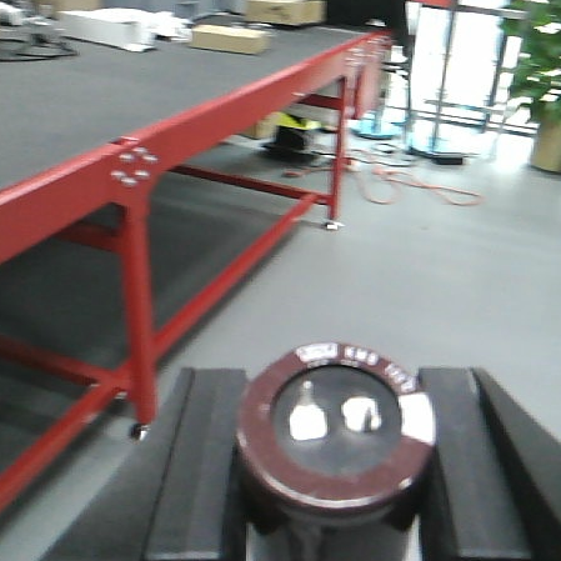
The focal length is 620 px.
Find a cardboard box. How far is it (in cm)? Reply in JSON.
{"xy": [244, 40], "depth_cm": 174.7}
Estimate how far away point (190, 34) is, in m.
1.84
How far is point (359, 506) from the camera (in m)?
0.08
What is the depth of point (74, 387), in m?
1.62
